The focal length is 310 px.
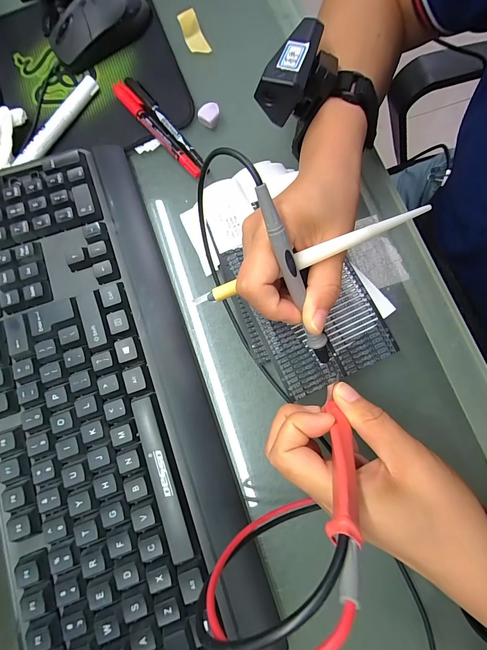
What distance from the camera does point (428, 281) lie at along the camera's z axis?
0.862 ft

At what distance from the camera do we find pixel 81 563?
205 mm

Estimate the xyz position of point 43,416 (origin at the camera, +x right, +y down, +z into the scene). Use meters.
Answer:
(-0.148, 0.068, 0.226)

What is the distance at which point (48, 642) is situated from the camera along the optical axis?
0.638ft

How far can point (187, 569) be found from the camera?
205 mm

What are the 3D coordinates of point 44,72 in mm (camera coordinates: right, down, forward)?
(-226, -286, 347)

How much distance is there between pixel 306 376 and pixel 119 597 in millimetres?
194

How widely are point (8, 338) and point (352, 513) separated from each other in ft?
0.867

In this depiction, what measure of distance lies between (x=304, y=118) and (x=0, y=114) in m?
0.300

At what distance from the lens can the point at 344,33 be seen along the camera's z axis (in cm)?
24.2

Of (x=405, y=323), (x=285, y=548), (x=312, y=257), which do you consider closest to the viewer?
(x=312, y=257)

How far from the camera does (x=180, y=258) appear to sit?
0.284 meters

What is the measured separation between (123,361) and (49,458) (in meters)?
0.084

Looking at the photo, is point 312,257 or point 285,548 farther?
point 285,548

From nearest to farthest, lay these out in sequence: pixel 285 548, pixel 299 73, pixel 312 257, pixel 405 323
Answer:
1. pixel 312 257
2. pixel 299 73
3. pixel 285 548
4. pixel 405 323

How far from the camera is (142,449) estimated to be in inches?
8.77

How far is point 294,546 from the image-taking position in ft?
0.759

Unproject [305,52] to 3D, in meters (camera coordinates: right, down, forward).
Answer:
(0.043, -0.190, 0.213)

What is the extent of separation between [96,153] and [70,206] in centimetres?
6.5

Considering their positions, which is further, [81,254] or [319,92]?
[81,254]

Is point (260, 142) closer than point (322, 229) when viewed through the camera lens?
No

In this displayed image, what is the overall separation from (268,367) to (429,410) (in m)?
0.129

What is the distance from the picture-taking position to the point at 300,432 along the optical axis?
17.2 cm
